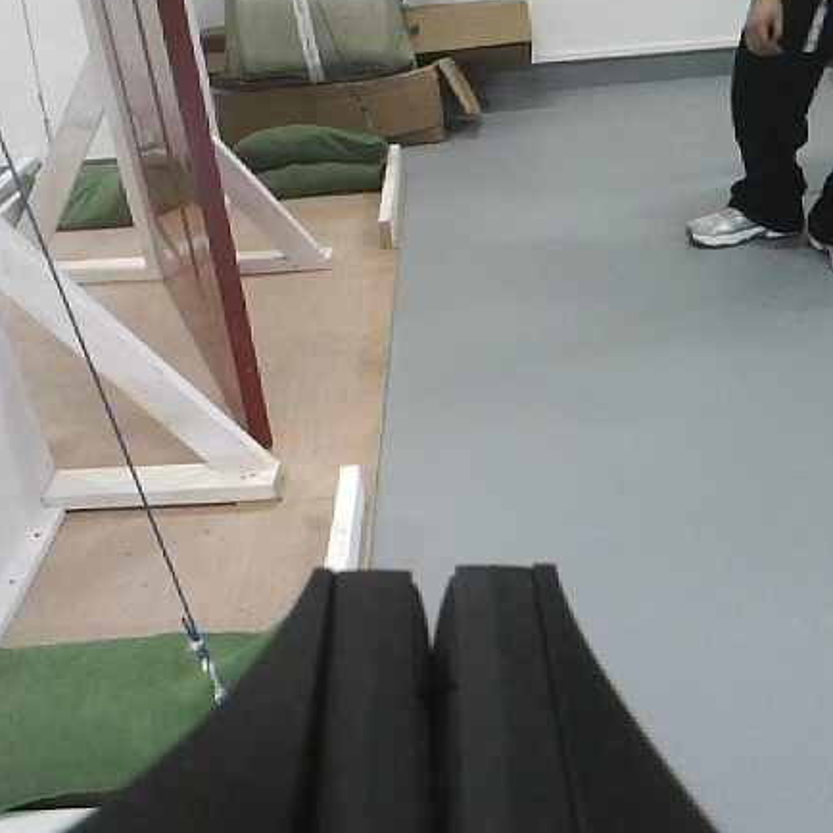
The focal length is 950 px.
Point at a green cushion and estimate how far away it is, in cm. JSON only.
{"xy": [71, 713], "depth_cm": 104.0}
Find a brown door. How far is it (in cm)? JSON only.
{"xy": [212, 225], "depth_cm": 152.4}
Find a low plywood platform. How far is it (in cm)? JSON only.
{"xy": [292, 298], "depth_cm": 231.3}
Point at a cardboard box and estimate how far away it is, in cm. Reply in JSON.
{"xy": [357, 106], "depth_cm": 325.1}
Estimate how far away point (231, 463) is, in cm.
162.5
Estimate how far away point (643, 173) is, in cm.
290.5
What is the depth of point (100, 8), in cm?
193.2
